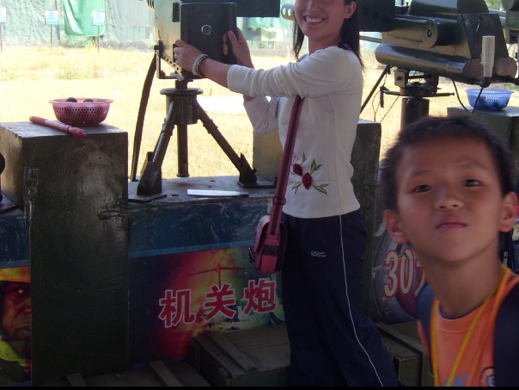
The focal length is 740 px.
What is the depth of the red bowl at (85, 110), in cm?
299.6
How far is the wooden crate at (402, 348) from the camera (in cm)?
323.7
